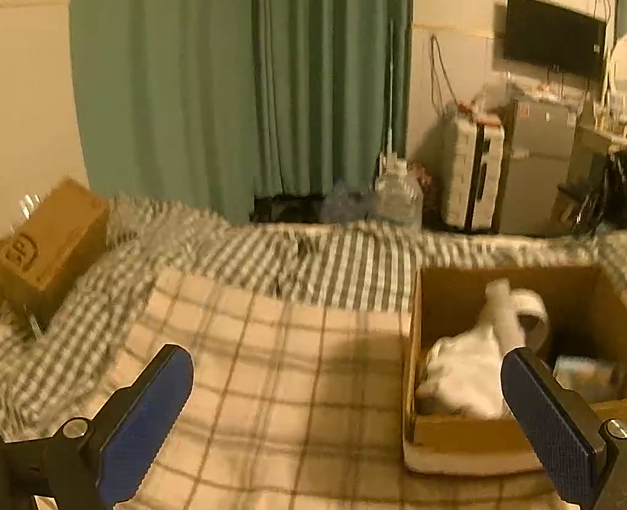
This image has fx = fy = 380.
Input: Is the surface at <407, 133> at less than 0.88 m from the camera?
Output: no
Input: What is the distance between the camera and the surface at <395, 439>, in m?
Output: 0.309 m
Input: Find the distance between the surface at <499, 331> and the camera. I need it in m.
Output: 0.282 m
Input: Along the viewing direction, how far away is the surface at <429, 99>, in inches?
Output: 75.6 in
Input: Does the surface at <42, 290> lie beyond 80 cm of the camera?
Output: no
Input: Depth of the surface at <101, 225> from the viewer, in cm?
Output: 52.8 cm
